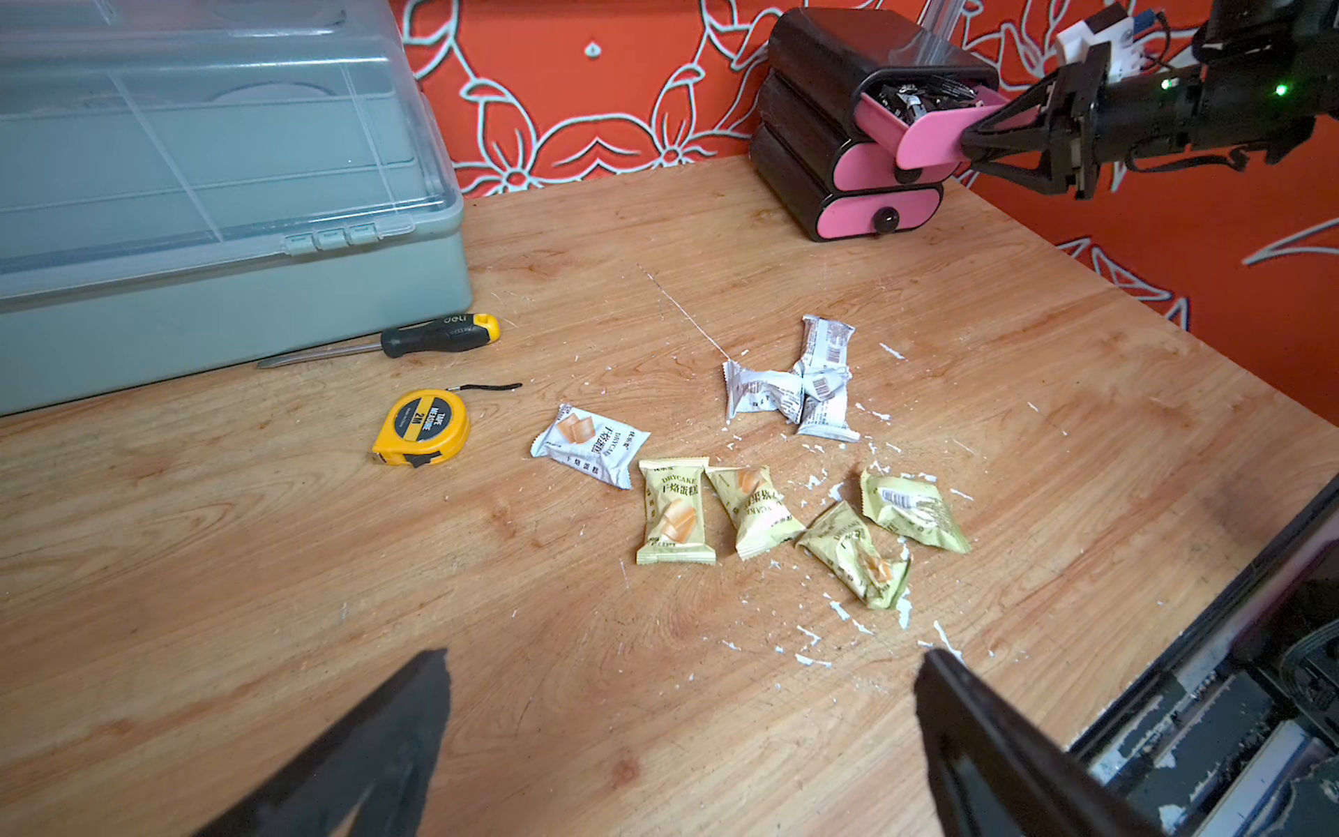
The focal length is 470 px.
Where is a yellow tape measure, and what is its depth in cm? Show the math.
Location: (425, 431)
Endpoints: (408, 464), (445, 390)
Apparent size = √((445 − 408)² + (464 − 390)²) = 83 px
True size ≈ 6.1 cm
Distance = focal length × true size ÷ apparent size = 470 × 6.1 ÷ 83 = 34.5 cm
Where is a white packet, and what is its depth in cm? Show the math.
Location: (593, 443)
Endpoints: (547, 429), (632, 460)
Apparent size = √((632 − 547)² + (460 − 429)²) = 90 px
True size ≈ 7.2 cm
Distance = focal length × true size ÷ apparent size = 470 × 7.2 ÷ 90 = 37.6 cm
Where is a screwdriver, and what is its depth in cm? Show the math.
Location: (457, 333)
Endpoints: (282, 355), (499, 328)
Apparent size = √((499 − 282)² + (355 − 328)²) = 219 px
True size ≈ 18.8 cm
Distance = focal length × true size ÷ apparent size = 470 × 18.8 ÷ 219 = 40.3 cm
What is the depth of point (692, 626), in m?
0.306
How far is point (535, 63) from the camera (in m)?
0.548
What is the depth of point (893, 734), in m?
0.279
